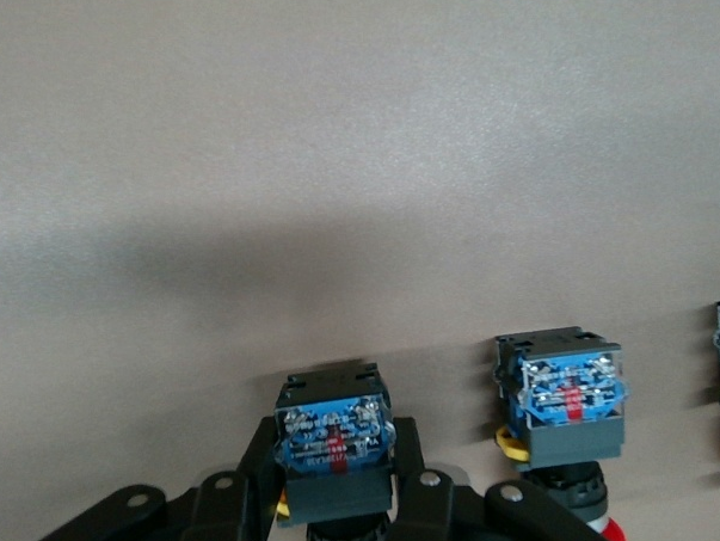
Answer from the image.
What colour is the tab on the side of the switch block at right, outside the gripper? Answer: Yellow.
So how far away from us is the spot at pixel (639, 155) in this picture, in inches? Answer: 6.5 inches
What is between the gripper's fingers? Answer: It's a push-button switch block with a clear-sided, blue and dark grey body.
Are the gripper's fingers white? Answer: No, they're black.
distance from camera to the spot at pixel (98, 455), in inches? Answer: 7.0 inches
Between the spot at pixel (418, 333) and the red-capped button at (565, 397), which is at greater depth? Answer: The spot at pixel (418, 333)
